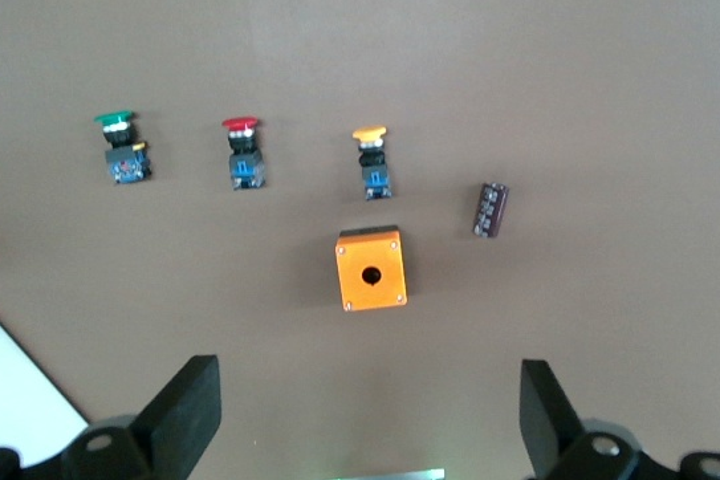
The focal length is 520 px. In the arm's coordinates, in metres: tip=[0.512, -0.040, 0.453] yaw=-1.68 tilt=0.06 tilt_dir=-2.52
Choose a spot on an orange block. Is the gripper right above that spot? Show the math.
Orange block: at (369, 255)
Where the gripper would land: (381, 179)
Offset right in the image ~ -0.015 m
Offset up in the image ~ -0.081 m
Image right, in the arm's axes = (cos(yaw), sin(yaw)) = (cos(-1.68), sin(-1.68)) = (-0.109, -0.994)
Image up, in the arm's axes = (-sin(yaw), cos(yaw)) = (0.994, -0.109)
Move = offset right * image right + offset up * image up = -0.015 * (-0.109, -0.994) + (-0.081) * (0.994, -0.109) = (-0.079, 0.024) m
Target = tip + move = (0.512, -0.040) + (-0.079, 0.024) = (0.433, -0.016) m
Length of the move = sqrt((-0.079)**2 + 0.024**2) = 0.083 m
Lined up (within 0.02 m)? 0.083 >= 0.02, so no
